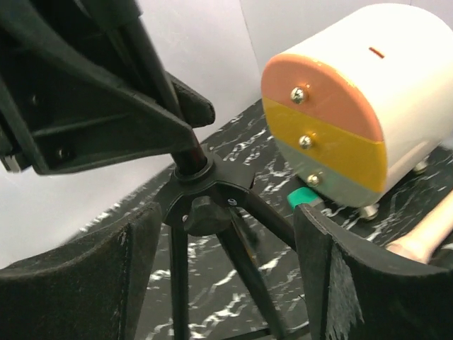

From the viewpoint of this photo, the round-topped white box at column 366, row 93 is 31.5 cm away.
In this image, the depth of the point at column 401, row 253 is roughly 35.8 cm.
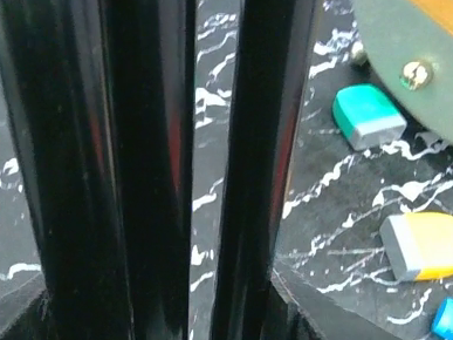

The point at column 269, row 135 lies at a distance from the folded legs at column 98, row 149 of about 2.8 cm.
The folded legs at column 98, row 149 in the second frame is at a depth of 6.7 cm.
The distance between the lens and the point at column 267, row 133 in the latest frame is 8.1 cm.
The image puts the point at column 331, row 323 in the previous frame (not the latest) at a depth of 8.9 cm.
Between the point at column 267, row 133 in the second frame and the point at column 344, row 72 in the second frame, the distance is 41.5 cm.
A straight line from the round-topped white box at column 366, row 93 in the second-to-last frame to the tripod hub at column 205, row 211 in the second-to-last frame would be 23.9 cm long.
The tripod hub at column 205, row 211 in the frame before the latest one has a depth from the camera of 17.0 cm.
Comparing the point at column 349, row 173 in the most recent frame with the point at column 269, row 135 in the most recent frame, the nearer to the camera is the point at column 269, row 135 in the most recent frame.
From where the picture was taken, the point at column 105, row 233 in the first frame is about 10.4 cm away.
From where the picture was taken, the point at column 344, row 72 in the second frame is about 47.5 cm away.
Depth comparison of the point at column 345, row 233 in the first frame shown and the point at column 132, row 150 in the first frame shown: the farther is the point at column 132, row 150 in the first frame shown.
